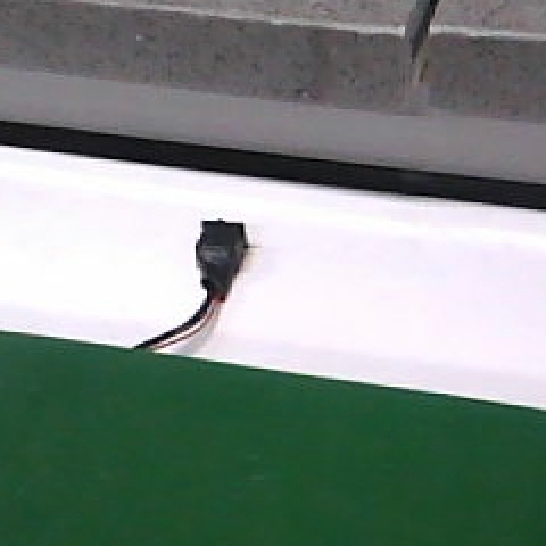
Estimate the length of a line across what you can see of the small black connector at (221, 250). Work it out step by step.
True size: about 3.6 cm
Edges: (221, 221), (221, 299)
Size in pixels = 299 - 221 = 78 px
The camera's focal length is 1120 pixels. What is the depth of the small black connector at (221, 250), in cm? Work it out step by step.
Depth = focal length * true size / size in pixels = 1120 * 3.6 / 78 = 51.7 cm
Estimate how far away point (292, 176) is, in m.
0.555
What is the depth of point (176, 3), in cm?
48.8
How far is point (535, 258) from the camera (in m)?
0.504
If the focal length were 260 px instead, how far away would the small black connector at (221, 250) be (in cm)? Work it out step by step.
Depth = focal length * true size / size in pixels = 260 * 3.6 / 78 = 12.0 cm
